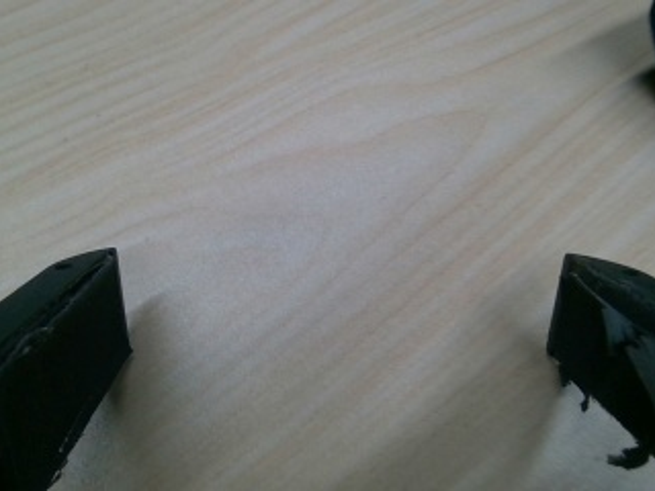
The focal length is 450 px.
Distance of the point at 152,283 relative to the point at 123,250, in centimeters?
1.2cm
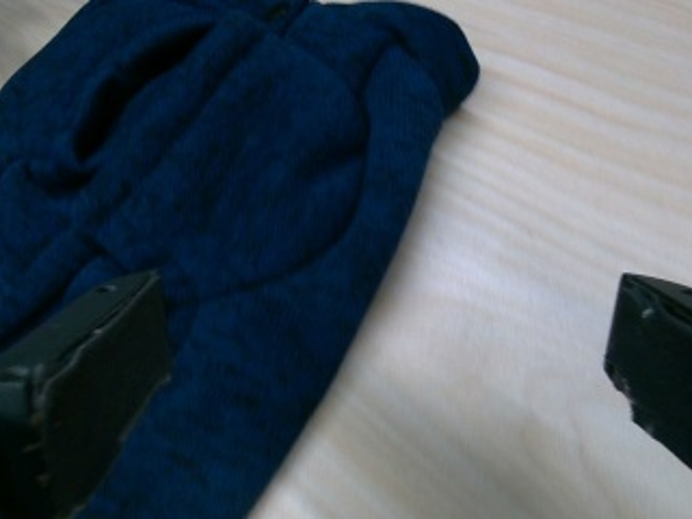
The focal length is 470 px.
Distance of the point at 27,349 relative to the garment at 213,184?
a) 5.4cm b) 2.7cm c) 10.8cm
c) 10.8cm
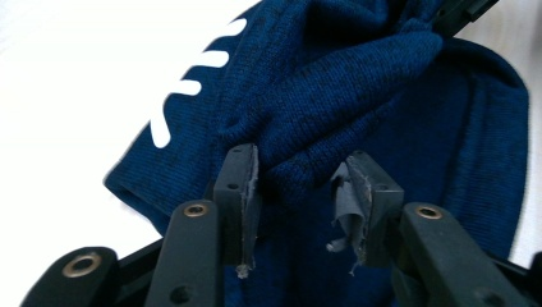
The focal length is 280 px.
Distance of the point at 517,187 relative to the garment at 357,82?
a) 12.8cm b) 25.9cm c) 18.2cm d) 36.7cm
a) 12.8cm
